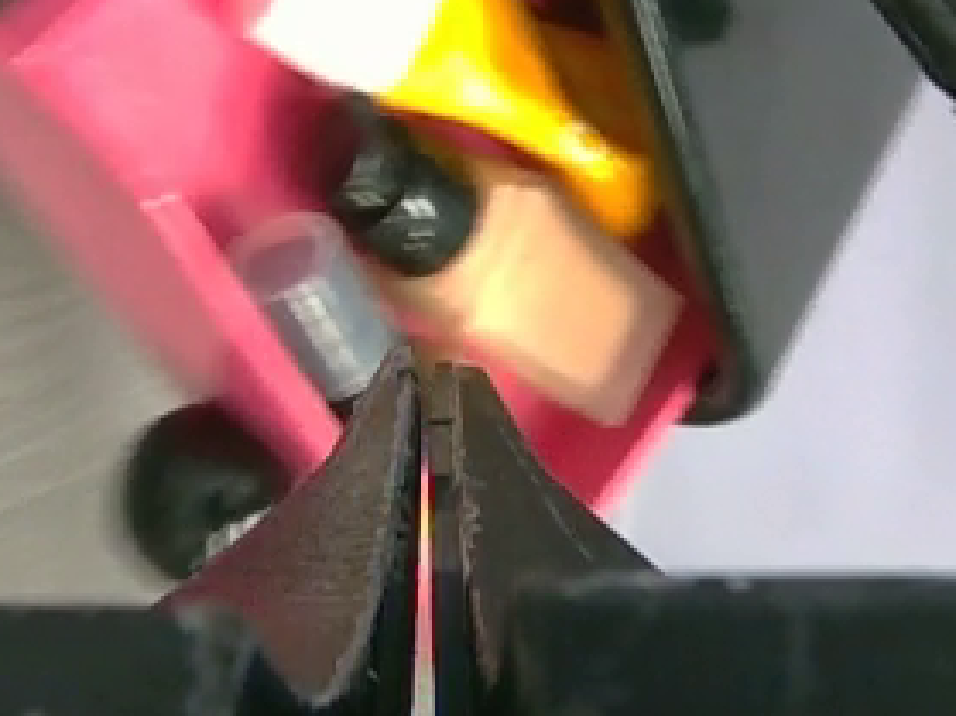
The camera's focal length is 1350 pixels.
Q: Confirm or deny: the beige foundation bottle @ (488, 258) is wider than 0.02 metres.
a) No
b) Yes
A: b
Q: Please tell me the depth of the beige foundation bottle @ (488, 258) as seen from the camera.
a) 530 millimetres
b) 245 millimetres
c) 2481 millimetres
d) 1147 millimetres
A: b
